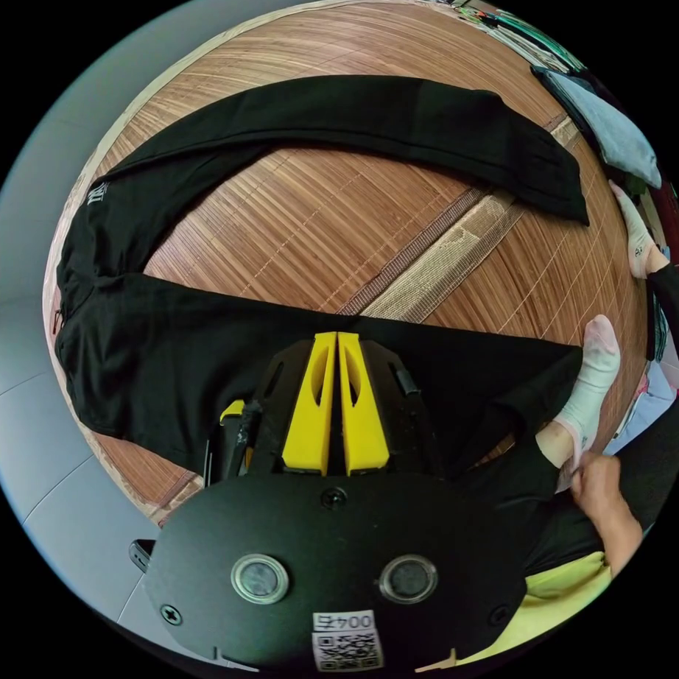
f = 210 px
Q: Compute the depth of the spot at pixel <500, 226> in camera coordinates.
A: 6.3 in.
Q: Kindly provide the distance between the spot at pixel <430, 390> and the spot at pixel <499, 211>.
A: 8.2 in.
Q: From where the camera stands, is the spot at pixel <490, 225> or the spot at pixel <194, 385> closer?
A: The spot at pixel <490, 225>.
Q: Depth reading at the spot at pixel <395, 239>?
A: 6.8 in.
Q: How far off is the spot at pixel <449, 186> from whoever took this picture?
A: 6.3 in.
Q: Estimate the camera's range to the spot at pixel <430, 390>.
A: 7.3 in.
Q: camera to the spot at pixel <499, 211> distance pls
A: 6.2 in.
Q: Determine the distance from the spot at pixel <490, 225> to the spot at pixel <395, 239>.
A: 4.3 in.
